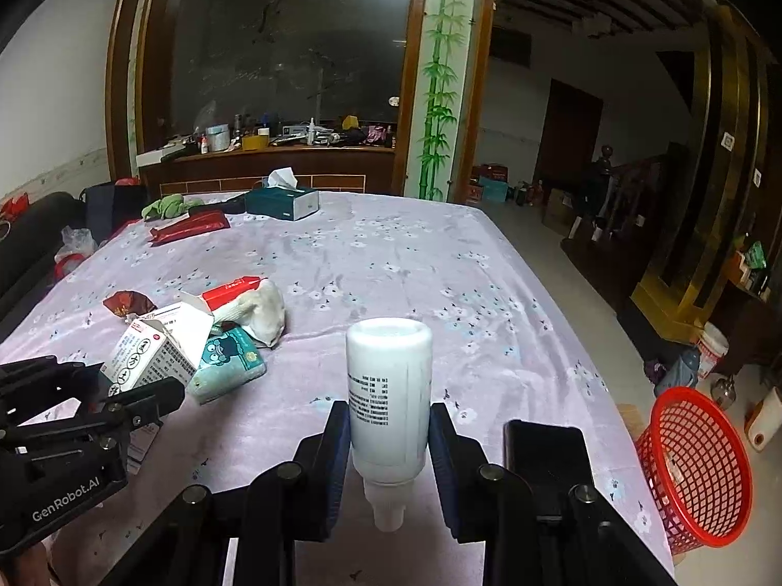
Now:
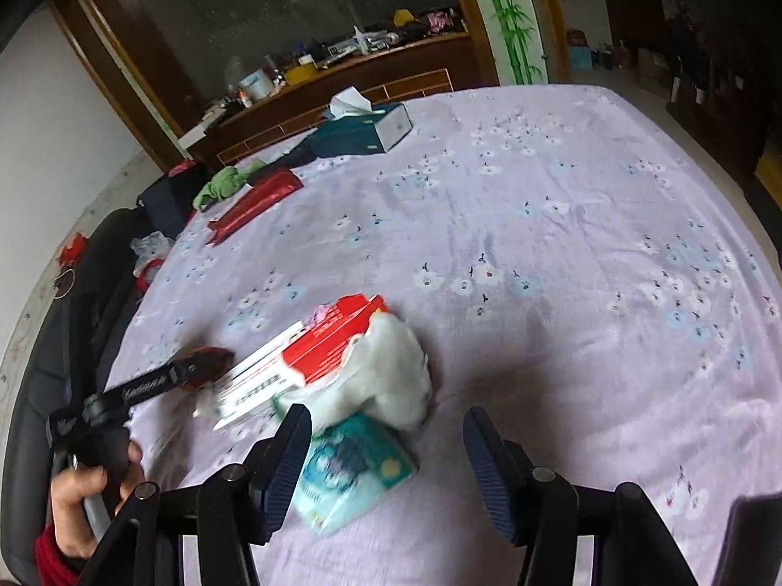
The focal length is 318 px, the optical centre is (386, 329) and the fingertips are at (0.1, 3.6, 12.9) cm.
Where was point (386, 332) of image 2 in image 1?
[268, 286]
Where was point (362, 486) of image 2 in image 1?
[231, 364]
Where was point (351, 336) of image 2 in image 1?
[246, 290]
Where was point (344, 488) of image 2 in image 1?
[220, 364]
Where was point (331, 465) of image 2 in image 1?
[216, 349]
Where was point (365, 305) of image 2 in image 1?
[258, 280]
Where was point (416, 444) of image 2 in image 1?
[268, 358]
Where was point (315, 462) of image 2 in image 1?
[207, 346]
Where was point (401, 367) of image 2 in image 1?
[271, 301]
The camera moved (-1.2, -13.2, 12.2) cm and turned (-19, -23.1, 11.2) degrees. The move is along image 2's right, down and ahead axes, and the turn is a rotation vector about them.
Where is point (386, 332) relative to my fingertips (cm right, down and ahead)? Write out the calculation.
Match in image 1: (268, 286)
Lens distortion: small
Corrected for the turn = (268, 286) rotated by (19, 23.1, -11.2) degrees = (380, 189)
Disparity in y = 189 − 332 = -143 px
Pixels from centre = 189 − 329 = -140 px
Depth = (focal length × move down − pixels from centre × move ahead) ÷ disparity = (318 × (-13.2) − (-140) × 12.2) ÷ (-143) = (-4197.6 − (-1708)) ÷ (-143) = -2489.6 ÷ (-143) = 17.4 cm
Right of the camera = (x − centre x) × depth ÷ focal length = (386 − 386) × 17.4 ÷ 318 = 0.0 cm
Down from the camera = (y − centre y) × depth ÷ focal length = (332 − 329) × 17.4 ÷ 318 = 0.2 cm
From the fingertips = (right, down, depth) − fingertips = (0.0, 0.2, 17.4) − (0.1, 3.6, 12.9) = (-0.1, -3.4, 4.5) cm
Would the fingertips close on that exact spot? no
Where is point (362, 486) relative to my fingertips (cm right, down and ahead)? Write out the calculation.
Match in image 1: (231, 364)
Lens distortion: small
Corrected for the turn = (231, 364) rotated by (19, 23.1, -11.2) degrees = (368, 273)
Disparity in y = 273 − 486 = -213 px
Pixels from centre = 273 − 329 = -56 px
Depth = (focal length × move down − pixels from centre × move ahead) ÷ disparity = (318 × (-13.2) − (-56) × 12.2) ÷ (-213) = (-4197.6 − (-683.2)) ÷ (-213) = -3514.4 ÷ (-213) = 16.5 cm
Right of the camera ≈ -1.4 cm
Down from the camera ≈ 9.0 cm
From the fingertips = (right, down, depth) − fingertips = (-1.4, 9.0, 16.5) − (0.1, 3.6, 12.9) = (-1.5, 5.4, 3.6) cm
Would the fingertips close on that exact spot? no
